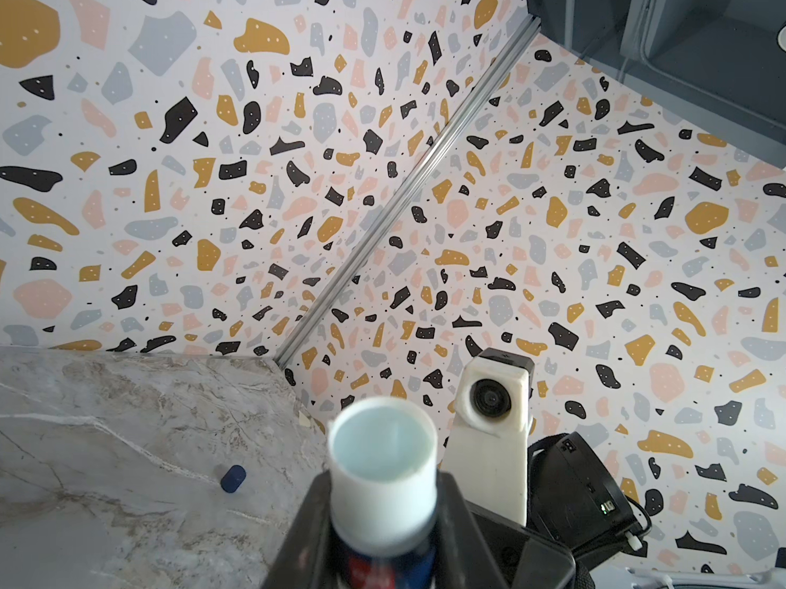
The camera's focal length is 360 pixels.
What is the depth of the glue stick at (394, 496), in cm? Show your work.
Actual span ≈ 2.3 cm
Edges: (330, 496), (436, 496)
Span in pixels = 436 - 330 = 106 px
Distance from the camera = focal length * actual span / span in pixels = 360 * 2.3 / 106 = 7.8 cm
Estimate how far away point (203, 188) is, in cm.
52.0
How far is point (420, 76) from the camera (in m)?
0.676
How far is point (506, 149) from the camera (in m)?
0.786
